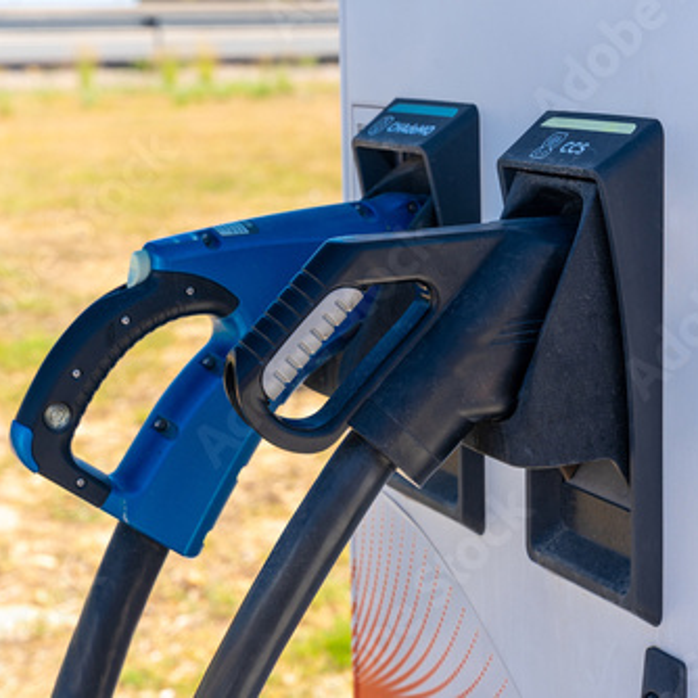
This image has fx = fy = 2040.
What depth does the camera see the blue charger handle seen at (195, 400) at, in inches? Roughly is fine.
50
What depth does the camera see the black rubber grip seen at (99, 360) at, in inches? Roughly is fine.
47
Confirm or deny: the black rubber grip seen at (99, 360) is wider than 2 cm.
yes
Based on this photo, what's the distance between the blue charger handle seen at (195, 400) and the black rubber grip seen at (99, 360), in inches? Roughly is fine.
4
